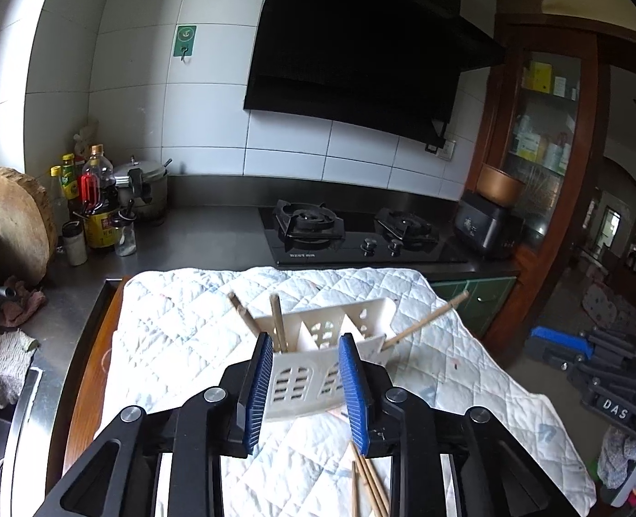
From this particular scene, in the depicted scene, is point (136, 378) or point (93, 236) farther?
point (93, 236)

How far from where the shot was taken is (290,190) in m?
1.10

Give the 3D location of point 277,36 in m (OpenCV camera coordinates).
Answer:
(-0.125, -0.750, 0.730)

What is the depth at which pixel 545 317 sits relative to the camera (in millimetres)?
1115

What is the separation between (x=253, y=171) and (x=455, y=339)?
902mm

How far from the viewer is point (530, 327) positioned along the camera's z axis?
1117mm

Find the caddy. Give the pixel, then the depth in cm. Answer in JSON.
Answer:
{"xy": [326, 367], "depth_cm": 29.7}

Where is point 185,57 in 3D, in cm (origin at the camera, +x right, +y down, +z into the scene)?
(-45.8, -72.2, 73.2)

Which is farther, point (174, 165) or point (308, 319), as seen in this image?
point (174, 165)

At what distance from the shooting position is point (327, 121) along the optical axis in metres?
1.03

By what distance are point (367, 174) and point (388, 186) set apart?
130 millimetres

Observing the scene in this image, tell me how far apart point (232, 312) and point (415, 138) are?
104.2cm

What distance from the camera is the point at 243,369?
92mm

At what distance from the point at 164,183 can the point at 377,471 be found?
3.112ft

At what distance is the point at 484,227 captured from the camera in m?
1.03

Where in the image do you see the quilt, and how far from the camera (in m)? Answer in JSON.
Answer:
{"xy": [192, 322], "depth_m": 0.454}

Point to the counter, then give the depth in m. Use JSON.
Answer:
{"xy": [206, 236], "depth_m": 0.797}

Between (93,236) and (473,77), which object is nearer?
(93,236)

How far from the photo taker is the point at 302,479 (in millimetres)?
256

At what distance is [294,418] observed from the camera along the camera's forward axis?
33.3 centimetres
